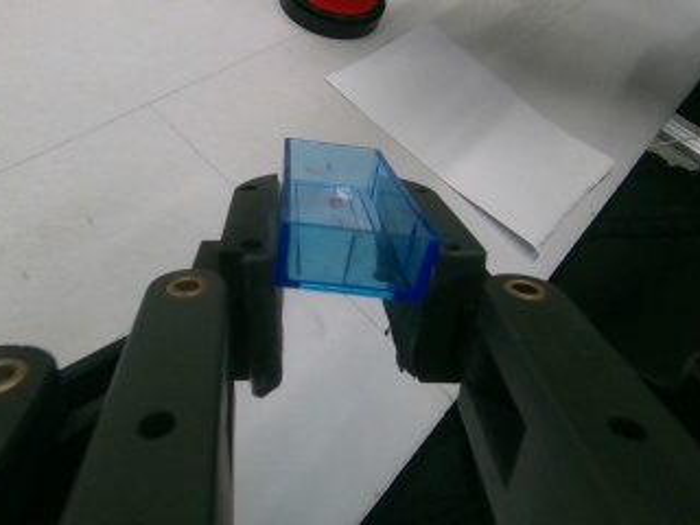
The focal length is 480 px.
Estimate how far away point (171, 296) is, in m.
0.079
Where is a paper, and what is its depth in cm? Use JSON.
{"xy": [517, 167], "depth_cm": 27.1}
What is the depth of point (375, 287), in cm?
9.2
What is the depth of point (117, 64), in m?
0.247
